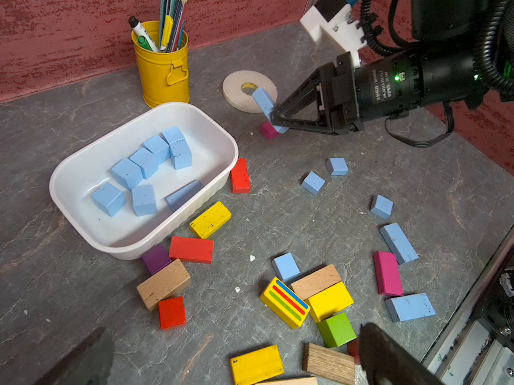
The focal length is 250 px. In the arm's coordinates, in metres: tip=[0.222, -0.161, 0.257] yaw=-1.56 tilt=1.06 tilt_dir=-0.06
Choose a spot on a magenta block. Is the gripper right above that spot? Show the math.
Magenta block: pixel (385, 260)
Spot straight below the gripper: (209, 360)
Error right in the picture ≈ 0.261 m
Error up in the picture ≈ 0.123 m
Picture right, in the arm's axes = (cos(yaw), sin(yaw)) = (cos(-1.56), sin(-1.56)) = (0.011, -1.000)
Picture up, in the arm's axes = (-sin(yaw), cos(yaw)) = (1.000, 0.011)
Move = error right · picture right + error up · picture up = 0.261 · (0.011, -1.000) + 0.123 · (1.000, 0.011) = (0.126, -0.260) m
Target = tip + move = (0.222, -0.161) + (0.126, -0.260) = (0.348, -0.421) m
Distance to move = √(0.126² + (-0.260)²) = 0.289 m
Lined up (within 0.02 m)? 0.289 ≥ 0.02, so no
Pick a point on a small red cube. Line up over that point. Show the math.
Small red cube: pixel (173, 318)
Spot straight below the gripper: (209, 360)
Error right in the picture ≈ -0.046 m
Error up in the picture ≈ 0.037 m
Picture right, in the arm's axes = (cos(yaw), sin(yaw)) = (cos(-1.56), sin(-1.56)) = (0.011, -1.000)
Picture up, in the arm's axes = (-sin(yaw), cos(yaw)) = (1.000, 0.011)
Move = error right · picture right + error up · picture up = -0.046 · (0.011, -1.000) + 0.037 · (1.000, 0.011) = (0.036, 0.046) m
Target = tip + move = (0.222, -0.161) + (0.036, 0.046) = (0.258, -0.115) m
Distance to move = √(0.036² + 0.046²) = 0.058 m
Lined up to begin with (within 0.02 m)? 0.058 ≥ 0.02, so no
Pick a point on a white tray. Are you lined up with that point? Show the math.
White tray: pixel (124, 235)
Spot straight below the gripper: (209, 360)
Error right in the picture ≈ -0.130 m
Error up in the picture ≈ 0.142 m
Picture right, in the arm's axes = (cos(yaw), sin(yaw)) = (cos(-1.56), sin(-1.56)) = (0.011, -1.000)
Picture up, in the arm's axes = (-sin(yaw), cos(yaw)) = (1.000, 0.011)
Move = error right · picture right + error up · picture up = -0.130 · (0.011, -1.000) + 0.142 · (1.000, 0.011) = (0.141, 0.132) m
Target = tip + move = (0.222, -0.161) + (0.141, 0.132) = (0.363, -0.029) m
Distance to move = √(0.141² + 0.132²) = 0.193 m
Lined up (within 0.02 m)? 0.193 ≥ 0.02, so no
